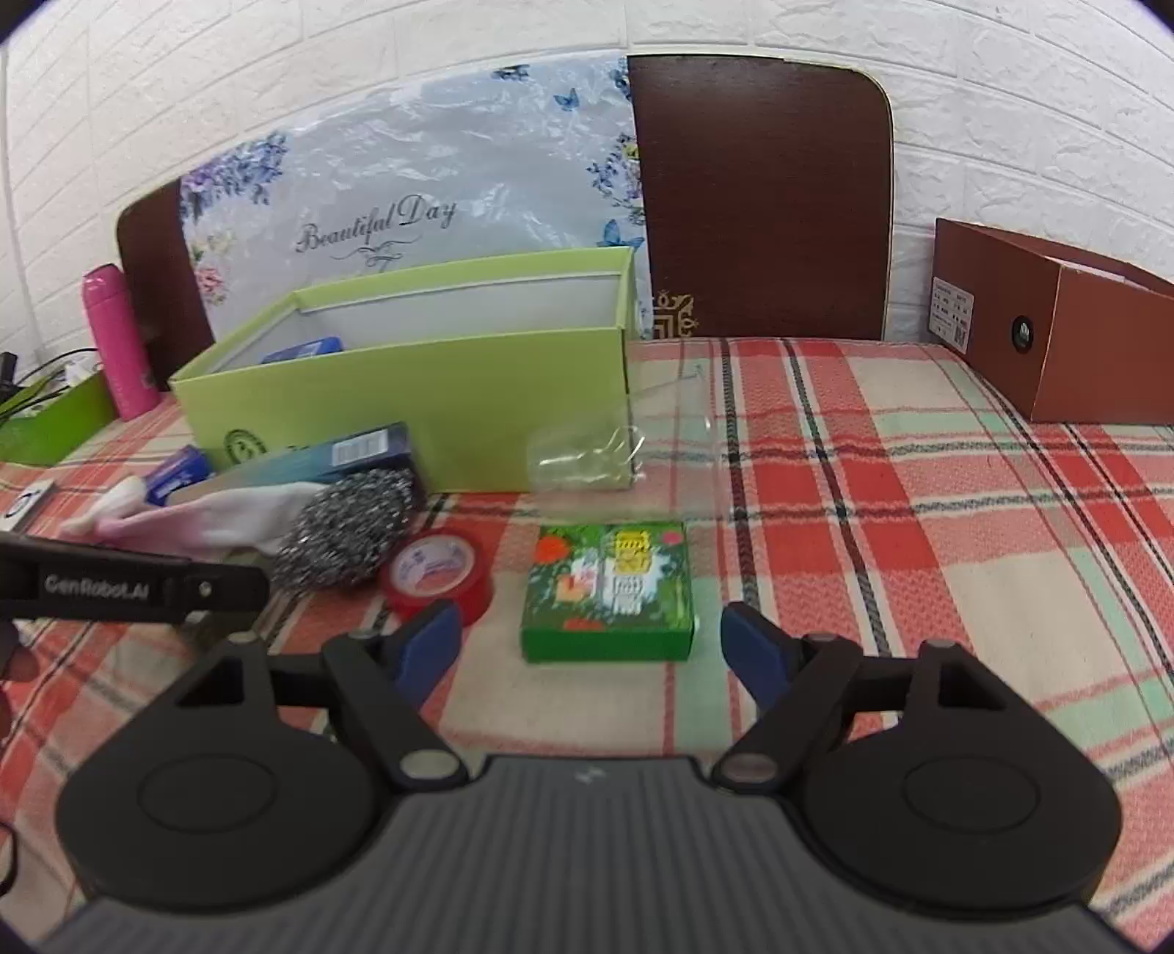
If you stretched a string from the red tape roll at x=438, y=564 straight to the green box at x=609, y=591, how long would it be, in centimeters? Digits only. 7.1
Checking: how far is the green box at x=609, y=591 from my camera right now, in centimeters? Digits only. 19.6
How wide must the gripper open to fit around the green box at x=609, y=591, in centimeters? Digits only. 6.0
